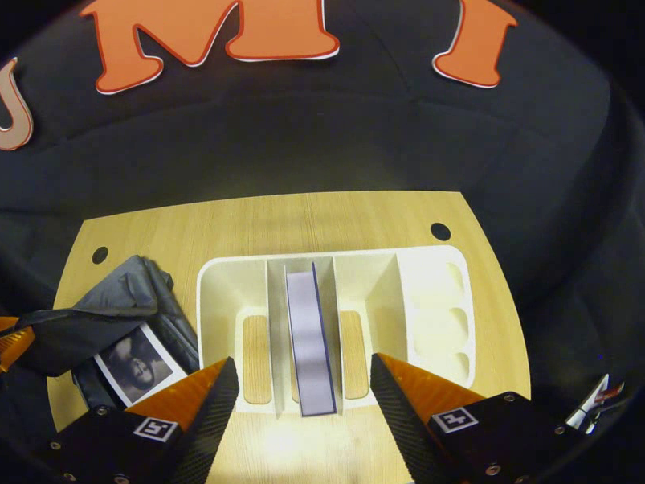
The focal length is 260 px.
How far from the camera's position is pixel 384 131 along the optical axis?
44.0 cm

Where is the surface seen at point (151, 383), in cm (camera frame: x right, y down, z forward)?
(-27.6, 26.4, 29.0)

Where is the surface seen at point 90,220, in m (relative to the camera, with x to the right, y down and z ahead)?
(-0.709, -0.092, 0.549)

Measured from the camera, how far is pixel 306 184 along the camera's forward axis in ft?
1.932

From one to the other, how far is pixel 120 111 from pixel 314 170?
0.415m

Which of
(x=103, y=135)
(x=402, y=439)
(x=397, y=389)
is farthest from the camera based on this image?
(x=103, y=135)

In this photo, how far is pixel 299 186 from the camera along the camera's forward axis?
0.592m

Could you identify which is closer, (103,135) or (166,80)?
(166,80)

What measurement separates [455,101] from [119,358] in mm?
806

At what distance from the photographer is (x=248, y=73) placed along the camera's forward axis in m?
0.286

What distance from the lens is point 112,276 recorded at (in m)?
0.408

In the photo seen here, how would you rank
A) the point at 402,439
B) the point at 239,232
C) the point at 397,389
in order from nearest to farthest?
1. the point at 402,439
2. the point at 397,389
3. the point at 239,232

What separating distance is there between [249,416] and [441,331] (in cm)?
33.4

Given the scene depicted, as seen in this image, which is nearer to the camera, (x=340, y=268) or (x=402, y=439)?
(x=402, y=439)

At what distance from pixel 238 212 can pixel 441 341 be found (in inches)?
20.29

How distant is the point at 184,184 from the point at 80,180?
0.900ft

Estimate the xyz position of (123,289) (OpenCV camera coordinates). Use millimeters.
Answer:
(-387, 100, 384)

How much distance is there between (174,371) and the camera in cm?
31.4

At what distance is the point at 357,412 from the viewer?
1.094 feet

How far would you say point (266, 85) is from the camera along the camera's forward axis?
1.033 feet

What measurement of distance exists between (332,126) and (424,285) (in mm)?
334

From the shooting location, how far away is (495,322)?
43.2cm
